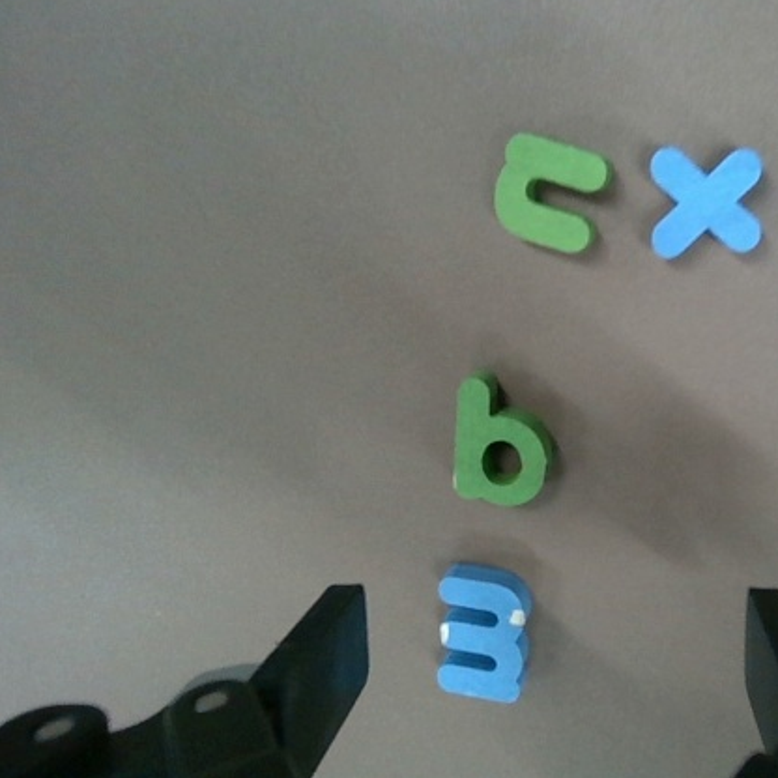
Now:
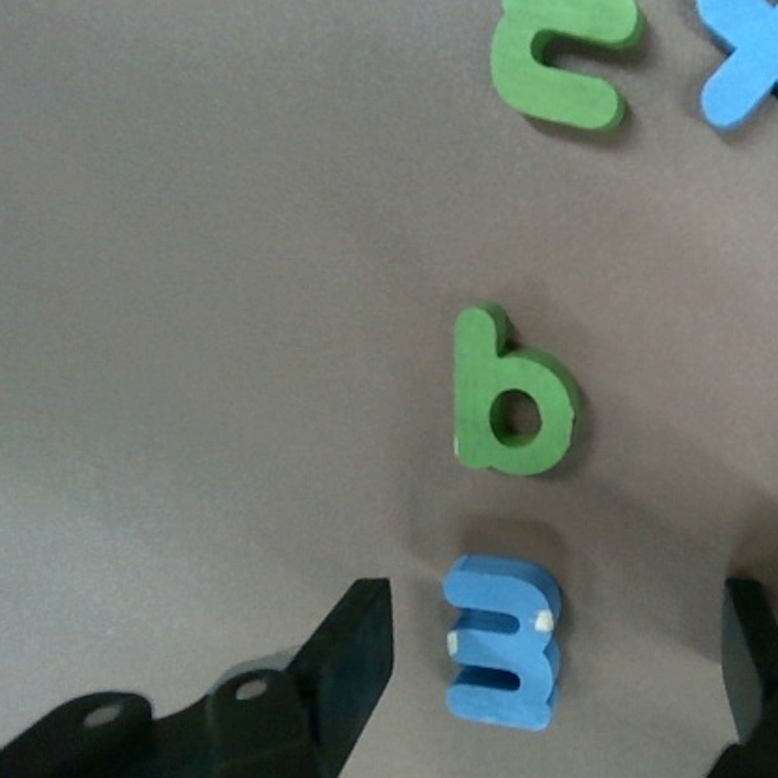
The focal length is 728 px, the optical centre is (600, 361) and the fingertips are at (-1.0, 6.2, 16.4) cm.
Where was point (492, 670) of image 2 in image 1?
[475, 654]
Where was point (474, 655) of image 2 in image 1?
[460, 642]
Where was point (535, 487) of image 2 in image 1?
[516, 514]
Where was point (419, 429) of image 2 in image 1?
[426, 466]
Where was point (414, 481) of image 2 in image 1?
[419, 505]
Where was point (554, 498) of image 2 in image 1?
[531, 522]
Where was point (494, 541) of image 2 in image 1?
[481, 553]
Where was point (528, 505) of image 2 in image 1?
[510, 527]
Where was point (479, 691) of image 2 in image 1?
[463, 670]
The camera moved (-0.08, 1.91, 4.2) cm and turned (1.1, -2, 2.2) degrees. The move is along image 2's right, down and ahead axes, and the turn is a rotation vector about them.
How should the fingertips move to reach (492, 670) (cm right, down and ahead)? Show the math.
In image 1: (475, 654)
Lens distortion: small
Corrected for the turn = (475, 654) rotated by (-1.1, 2, -2.2) degrees = (512, 673)
Parallax in x = 512 − 492 = 20 px
Pixels from centre = 512 − 600 = -88 px
Depth = (focal length × move right − pixels from centre × move ahead) / parallax = (728 × (-0.08) − (-88) × 4.2) / 20 = (-58.24 − (-369.6)) / 20 = 311.36 / 20 = 15.6 cm
Right of the camera = (x − centre x) × depth / focal length = (492 − 600) × 15.6 / 728 = -2.3 cm
Down from the camera = (y − centre y) × depth / focal length = (670 − 361) × 15.6 / 728 = 6.6 cm
Offset = (right, down, depth) − fingertips = (-2.3, 6.6, 15.6) − (-1.0, 6.2, 16.4) = (-1.3, 0.4, -0.8) cm
Between the fingers? yes
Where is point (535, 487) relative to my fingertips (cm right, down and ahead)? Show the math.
In image 1: (516, 514)
Lens distortion: small
Corrected for the turn = (516, 514) rotated by (-1.1, 2, -2.2) degrees = (548, 531)
Parallax in y = 531 − 487 = 44 px
Pixels from centre = 531 − 361 = 170 px
Depth = (focal length × move down − pixels from centre × move ahead) / parallax = (728 × 1.91 − 170 × 4.2) / 44 = (1390.48 − 714) / 44 = 676.48 / 44 = 15.4 cm
Right of the camera = (x − centre x) × depth / focal length = (535 − 600) × 15.4 / 728 = -1.4 cm
Down from the camera = (y − centre y) × depth / focal length = (487 − 361) × 15.4 / 728 = 2.7 cm
Offset = (right, down, depth) − fingertips = (-1.4, 2.7, 15.4) − (-1.0, 6.2, 16.4) = (-0.4, -3.5, -1.0) cm
Between the fingers? no
